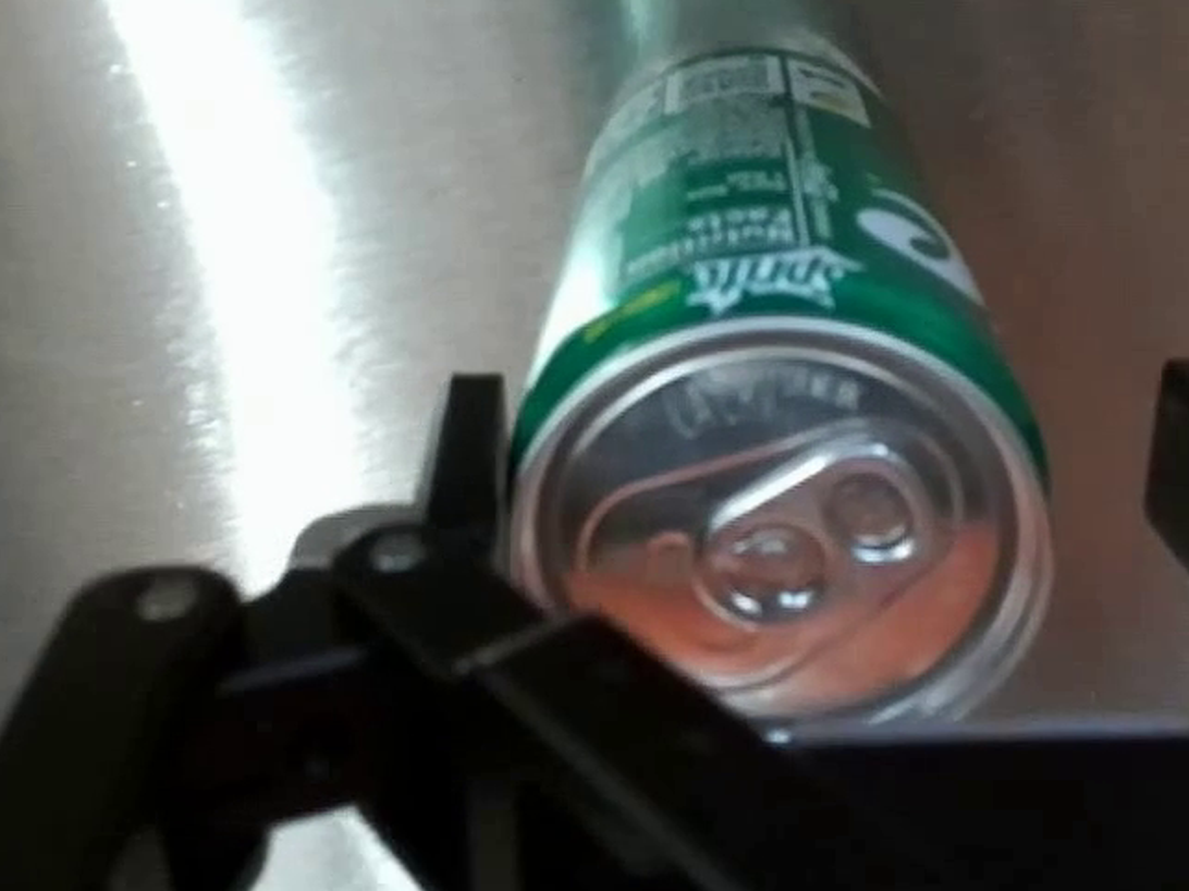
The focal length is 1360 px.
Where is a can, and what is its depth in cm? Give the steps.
Position in the image: (779, 461)
Endpoints: (530, 388), (1016, 379)
Span in the image = √((1016 − 530)² + (388 − 379)²) = 486 px
Physical span ≈ 5.0 cm
Distance from the camera = focal length × physical span ÷ span in the image = 1360 × 5.0 ÷ 486 = 14.0 cm
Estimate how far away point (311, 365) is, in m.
0.234
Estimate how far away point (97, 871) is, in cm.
8.3
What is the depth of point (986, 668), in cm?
14.2
